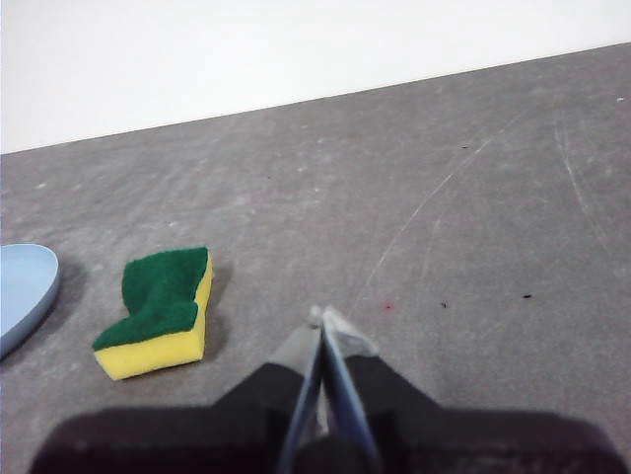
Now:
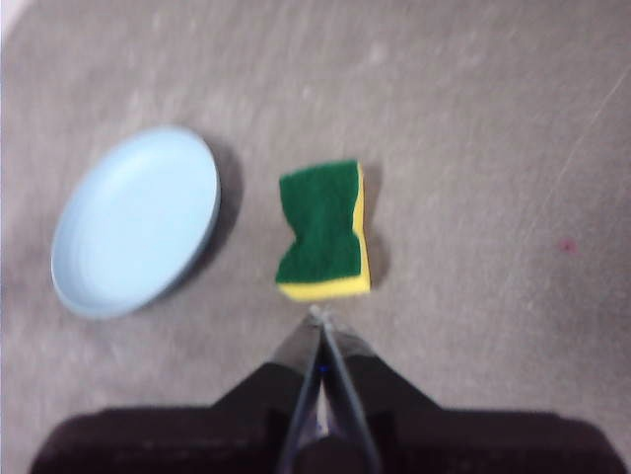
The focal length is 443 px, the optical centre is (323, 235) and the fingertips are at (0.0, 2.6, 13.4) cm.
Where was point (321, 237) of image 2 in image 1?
[157, 300]
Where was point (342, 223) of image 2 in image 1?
[183, 294]
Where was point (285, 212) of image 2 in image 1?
[124, 293]
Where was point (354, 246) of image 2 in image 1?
[192, 307]
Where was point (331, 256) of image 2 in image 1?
[164, 312]
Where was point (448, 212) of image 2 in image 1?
[288, 293]
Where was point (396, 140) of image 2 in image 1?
[248, 250]
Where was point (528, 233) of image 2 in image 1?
[356, 301]
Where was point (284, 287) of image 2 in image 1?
[102, 354]
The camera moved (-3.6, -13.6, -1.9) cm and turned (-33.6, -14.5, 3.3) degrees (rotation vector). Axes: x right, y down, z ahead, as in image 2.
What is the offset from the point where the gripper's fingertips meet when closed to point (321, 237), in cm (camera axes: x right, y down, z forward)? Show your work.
Same point in image 1: (157, 300)
Lens distortion: small
Corrected for the turn = (157, 300) rotated by (33.6, 14.5, -3.3) degrees = (267, 36)
Shift in y = 36 - 237 = -201 px
Pixels from centre = 36 - 235 = -199 px
Depth = (focal length * move down - pixels from centre * move ahead) / shift = (443 * (-13.6) - (-199) * (-1.9)) / (-201) = (-6024.8 - 378.1) / (-201) = -6402.9 / (-201) = 31.9 cm
Right of the camera = (x - centre x) * depth / focal length = (321 - 323) * 31.9 / 443 = -0.1 cm
Down from the camera = (y - centre y) * depth / focal length = (237 - 235) * 31.9 / 443 = 0.1 cm
Offset = (right, down, depth) - fingertips = (-0.1, 0.1, 31.9) - (0.0, 2.6, 13.4) = (-0.1, -2.5, 18.5) cm
Would closing now pinch that exact spot? no
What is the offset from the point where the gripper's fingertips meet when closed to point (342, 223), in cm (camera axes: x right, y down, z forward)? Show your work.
Same point in image 1: (183, 294)
Lens distortion: small
Corrected for the turn = (183, 294) rotated by (33.6, 14.5, -3.3) degrees = (291, 27)
Shift in y = 27 - 223 = -196 px
Pixels from centre = 27 - 235 = -208 px
Depth = (focal length * move down - pixels from centre * move ahead) / shift = (443 * (-13.6) - (-208) * (-1.9)) / (-196) = (-6024.8 - 395.2) / (-196) = -6420 / (-196) = 32.8 cm
Right of the camera = (x - centre x) * depth / focal length = (342 - 323) * 32.8 / 443 = 1.4 cm
Down from the camera = (y - centre y) * depth / focal length = (223 - 235) * 32.8 / 443 = -0.9 cm
Offset = (right, down, depth) - fingertips = (1.4, -0.9, 32.8) - (0.0, 2.6, 13.4) = (1.4, -3.5, 19.4) cm
Would closing now pinch that exact spot? no
